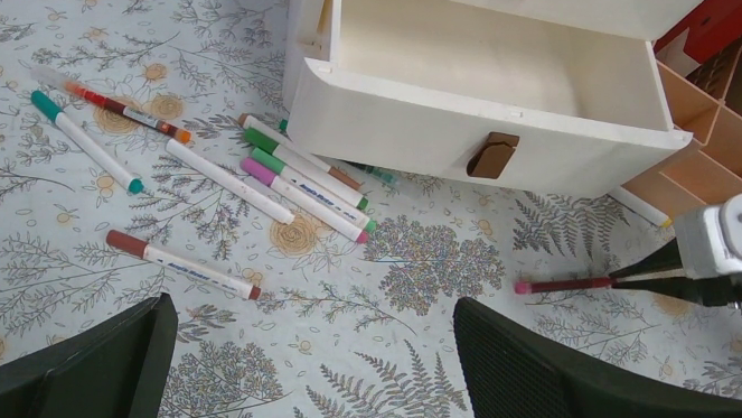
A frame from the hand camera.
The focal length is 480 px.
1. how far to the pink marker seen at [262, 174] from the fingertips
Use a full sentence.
Measured from the fingertips, the pink marker seen at [262, 174] is 0.274 m away.
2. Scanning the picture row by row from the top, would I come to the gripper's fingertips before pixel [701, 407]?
Yes.
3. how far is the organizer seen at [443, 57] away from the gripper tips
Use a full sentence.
From the end effector fingertips to the organizer seen at [443, 57] it is 0.312 m.
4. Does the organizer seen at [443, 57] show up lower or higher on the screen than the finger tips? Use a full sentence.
In the picture, the organizer seen at [443, 57] appears higher than the finger tips.
